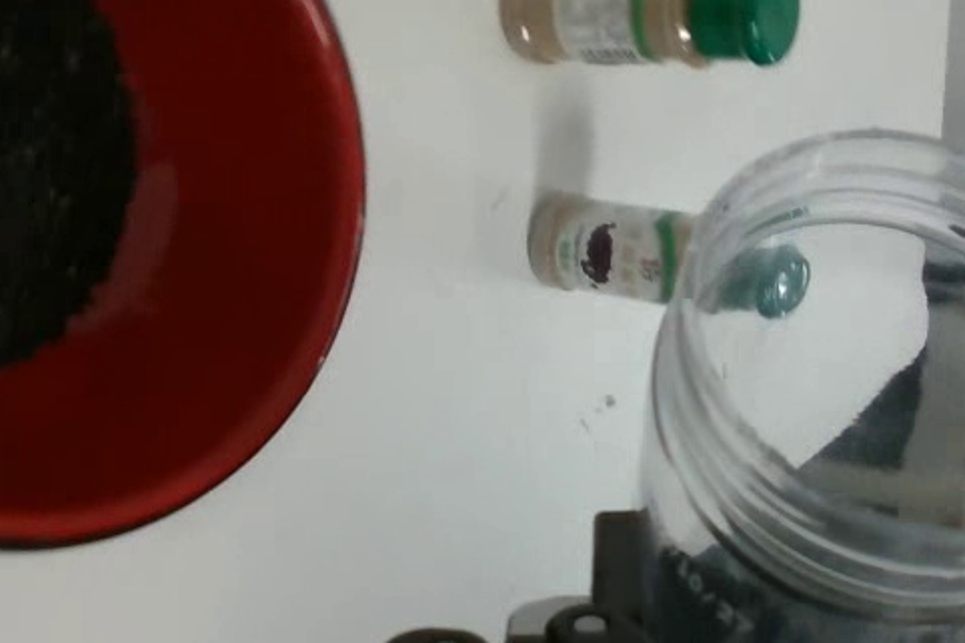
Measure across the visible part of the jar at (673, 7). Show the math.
Real size ≈ 10.6 cm
Edges: (499, 7), (797, 7)
Size in pixels = 797 - 499 = 298 px
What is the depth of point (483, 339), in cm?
45.5
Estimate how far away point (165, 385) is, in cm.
30.0
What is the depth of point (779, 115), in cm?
61.6
